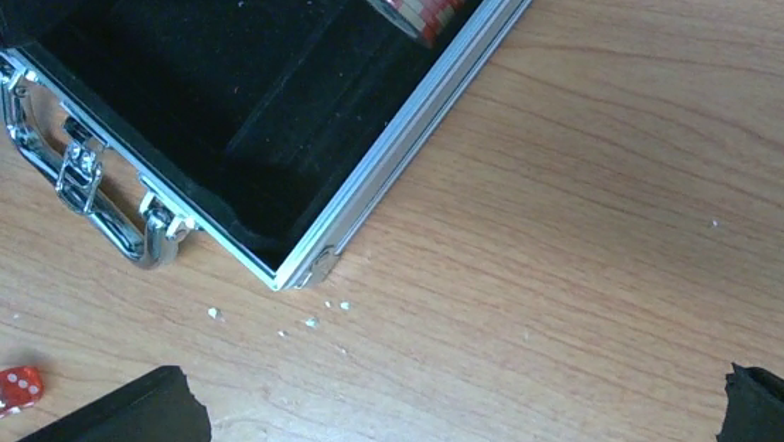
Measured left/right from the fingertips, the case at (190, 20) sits 0.11 m to the left.
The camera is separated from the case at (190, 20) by 0.23 m.
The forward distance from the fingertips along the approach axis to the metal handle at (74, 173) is 0.13 m.
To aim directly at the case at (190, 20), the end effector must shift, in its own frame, up.
